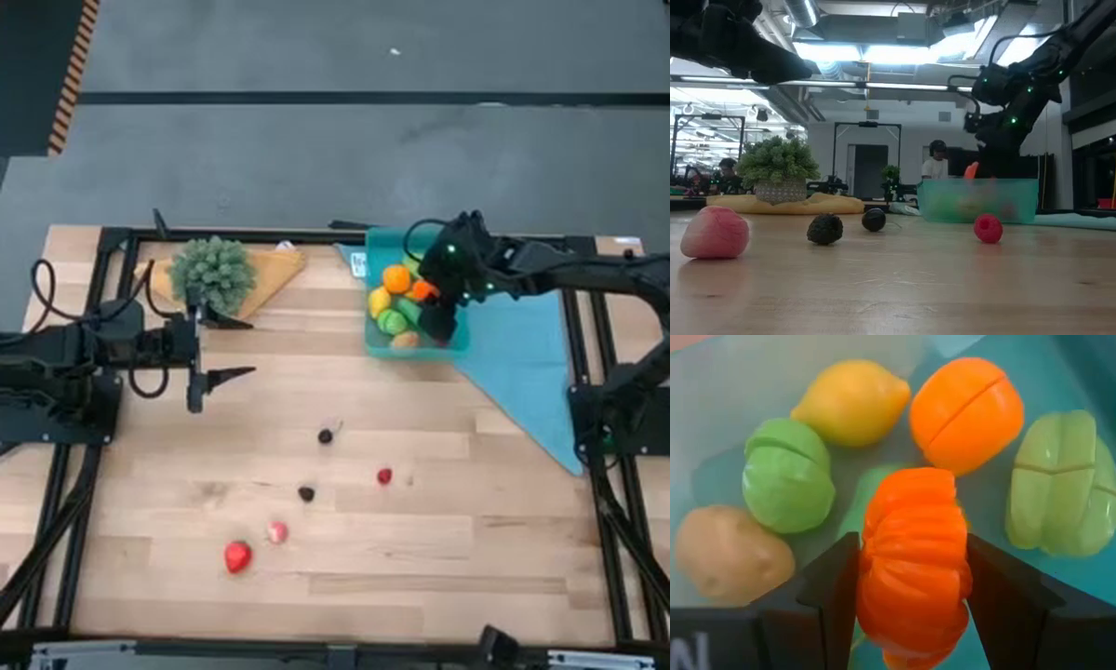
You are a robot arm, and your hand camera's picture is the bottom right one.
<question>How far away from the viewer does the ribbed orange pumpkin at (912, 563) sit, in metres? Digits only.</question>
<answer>0.087</answer>
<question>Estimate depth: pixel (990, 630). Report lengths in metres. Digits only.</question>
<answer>0.083</answer>
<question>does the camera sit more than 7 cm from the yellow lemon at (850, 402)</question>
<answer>Yes</answer>
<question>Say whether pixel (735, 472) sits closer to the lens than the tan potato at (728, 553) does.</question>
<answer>No</answer>
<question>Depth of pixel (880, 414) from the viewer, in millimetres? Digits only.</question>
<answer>149</answer>
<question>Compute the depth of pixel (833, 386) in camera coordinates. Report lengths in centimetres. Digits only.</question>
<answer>14.3</answer>
